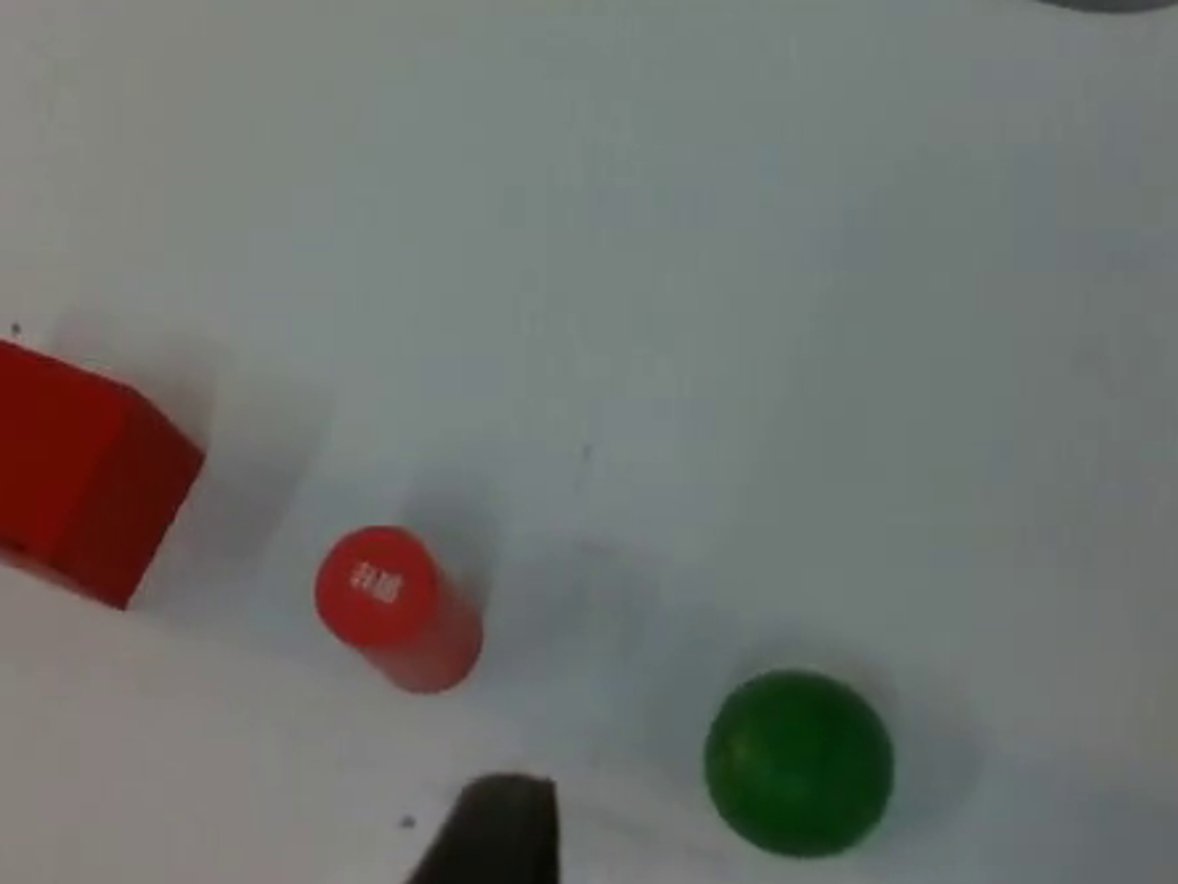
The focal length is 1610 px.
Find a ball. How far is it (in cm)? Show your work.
Location: (797, 760)
Edges: (704, 764), (892, 764)
Size in the image = 892 - 704 = 188 px
True size ≈ 4.3 cm
Distance = focal length · true size / size in the image = 1610 · 4.3 / 188 = 36.8 cm
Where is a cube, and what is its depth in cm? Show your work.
Location: (38, 468)
Edges: (0, 556), (93, 371)
Size in the image = √((93 - 0)² + (556 - 371)²) = 207 px
True size ≈ 4.9 cm
Distance = focal length · true size / size in the image = 1610 · 4.9 / 207 = 38.1 cm
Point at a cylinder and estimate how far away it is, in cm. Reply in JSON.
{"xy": [396, 606], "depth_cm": 36.0}
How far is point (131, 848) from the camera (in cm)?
40.5
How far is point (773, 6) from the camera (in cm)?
47.7
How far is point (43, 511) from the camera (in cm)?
38.5
